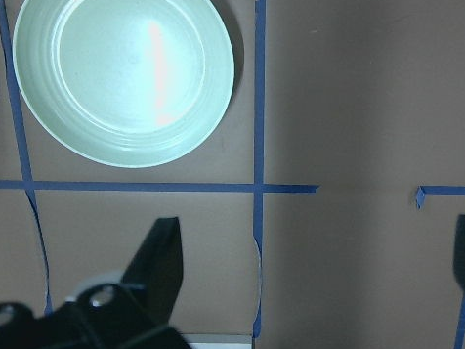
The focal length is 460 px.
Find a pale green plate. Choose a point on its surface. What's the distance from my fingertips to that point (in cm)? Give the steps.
Where the fingertips would meet: pixel (316, 228), depth ~ 15.9 cm
Pale green plate: pixel (123, 55), depth ~ 43.0 cm
Ahead = object depth - fingertip depth = 43.0 - 15.9 = 27.1 cm
Right of the fingertips ~ -16.2 cm
Down from the fingertips ~ -9.7 cm
Total distance = sqrt(ahead**2 + right**2 + down**2) = sqrt(27.1**2 + (-16.2)**2 + (-9.7)**2) = 33.0 cm
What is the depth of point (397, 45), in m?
0.435
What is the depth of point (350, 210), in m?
0.488
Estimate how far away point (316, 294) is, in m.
0.520
